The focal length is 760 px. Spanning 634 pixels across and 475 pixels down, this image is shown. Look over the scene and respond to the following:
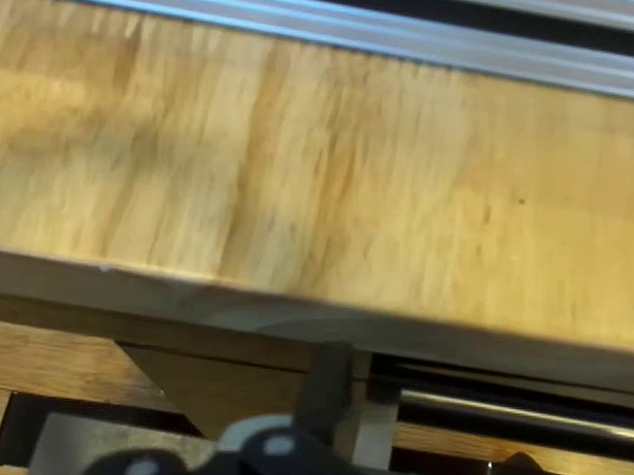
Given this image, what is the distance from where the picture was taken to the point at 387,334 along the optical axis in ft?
0.561

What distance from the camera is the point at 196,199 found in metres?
0.174

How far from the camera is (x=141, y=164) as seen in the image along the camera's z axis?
17.9 centimetres

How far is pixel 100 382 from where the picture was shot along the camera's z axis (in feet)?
3.424

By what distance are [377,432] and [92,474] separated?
0.111 m

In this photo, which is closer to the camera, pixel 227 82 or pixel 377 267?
pixel 377 267

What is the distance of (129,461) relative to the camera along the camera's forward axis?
0.109 meters

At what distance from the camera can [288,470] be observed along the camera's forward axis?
10.8cm

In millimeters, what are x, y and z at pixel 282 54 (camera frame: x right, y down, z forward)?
(-8, -45, 190)

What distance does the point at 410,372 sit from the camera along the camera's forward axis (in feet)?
0.671

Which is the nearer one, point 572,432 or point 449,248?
point 449,248

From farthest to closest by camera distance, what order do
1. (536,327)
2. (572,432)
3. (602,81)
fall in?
1. (572,432)
2. (602,81)
3. (536,327)

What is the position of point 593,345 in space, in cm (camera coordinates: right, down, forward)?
(6.0, 2.3, 15.7)

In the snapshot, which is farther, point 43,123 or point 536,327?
point 43,123

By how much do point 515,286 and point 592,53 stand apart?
0.058 metres

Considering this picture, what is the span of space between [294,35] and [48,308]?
9.5cm

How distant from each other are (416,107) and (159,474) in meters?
0.109

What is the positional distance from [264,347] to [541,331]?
92 millimetres

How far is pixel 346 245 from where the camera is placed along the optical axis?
0.168 metres

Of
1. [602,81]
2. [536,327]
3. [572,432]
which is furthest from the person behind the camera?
[572,432]

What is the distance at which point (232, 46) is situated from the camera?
0.192 meters

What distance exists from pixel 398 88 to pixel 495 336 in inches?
2.58

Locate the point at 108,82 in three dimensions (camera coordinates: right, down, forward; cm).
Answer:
(-4.8, -3.6, 18.8)
